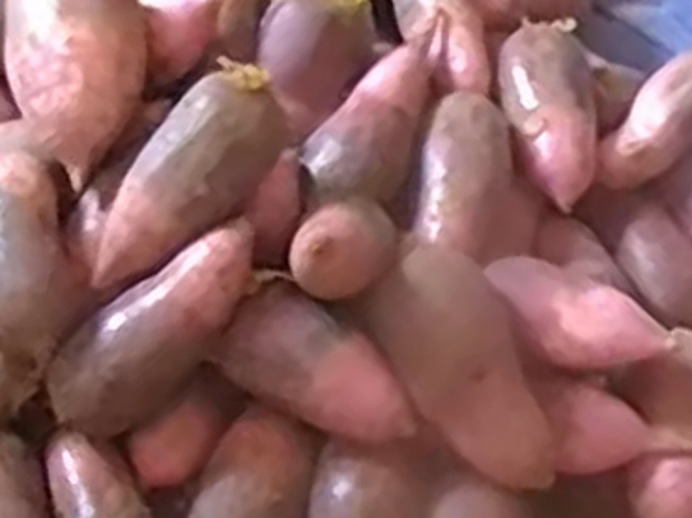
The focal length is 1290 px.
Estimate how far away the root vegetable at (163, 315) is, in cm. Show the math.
Opposite edges: (57, 423), (251, 229)
Physical span ≈ 17.9 cm
Apparent span = √((251 − 57)² + (423 − 229)²) = 274 px
Distance = focal length × physical span / apparent span = 1290 × 17.9 / 274 = 84.3 cm
